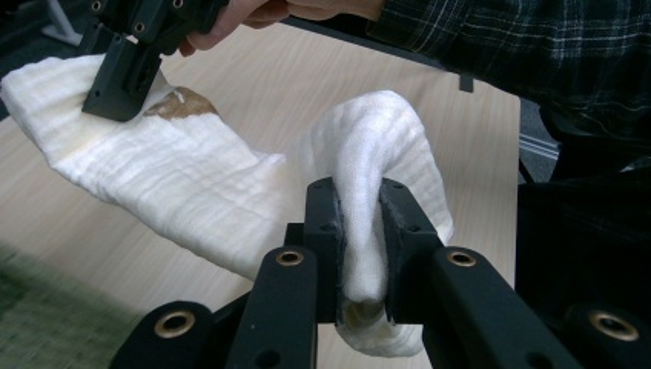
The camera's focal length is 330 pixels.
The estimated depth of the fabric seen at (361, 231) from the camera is 94 mm.
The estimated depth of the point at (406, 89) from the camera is 497 mm.
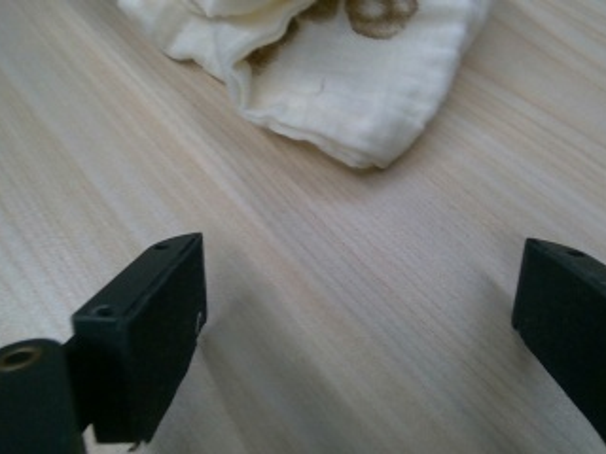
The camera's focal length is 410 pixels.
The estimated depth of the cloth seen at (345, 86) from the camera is 122 mm.
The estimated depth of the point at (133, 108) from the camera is 139 mm.
